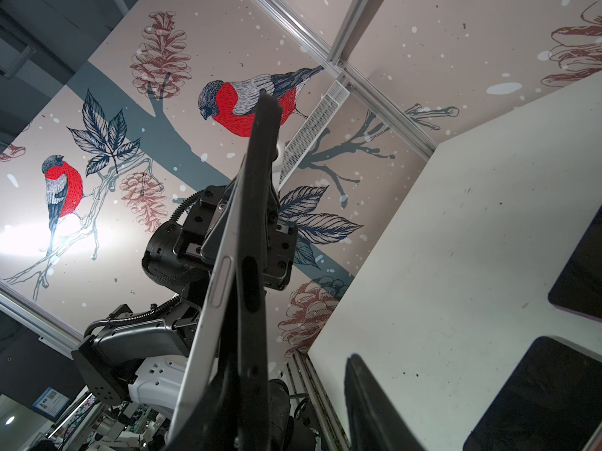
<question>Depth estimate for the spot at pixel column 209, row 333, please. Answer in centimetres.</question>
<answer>Roughly 8.4 cm from the viewpoint.</answer>
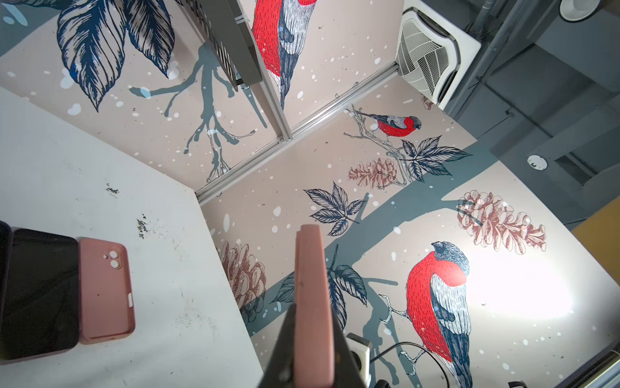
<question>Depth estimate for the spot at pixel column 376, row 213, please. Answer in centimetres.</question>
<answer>Roughly 73.0 cm from the viewpoint.</answer>
